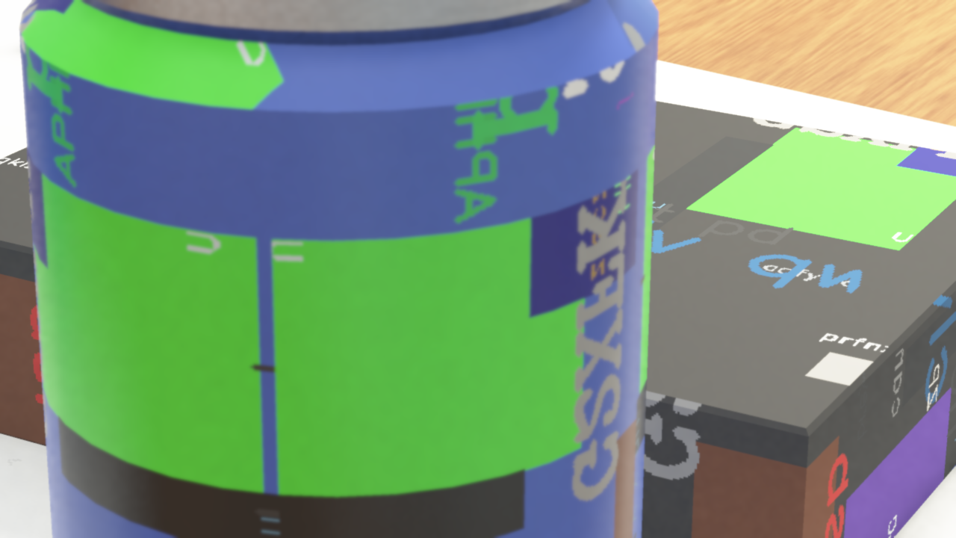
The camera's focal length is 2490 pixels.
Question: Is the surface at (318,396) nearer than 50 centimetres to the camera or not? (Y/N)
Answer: Y

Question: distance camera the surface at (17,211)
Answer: 42.7 centimetres

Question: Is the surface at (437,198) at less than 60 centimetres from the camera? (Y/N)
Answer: Y

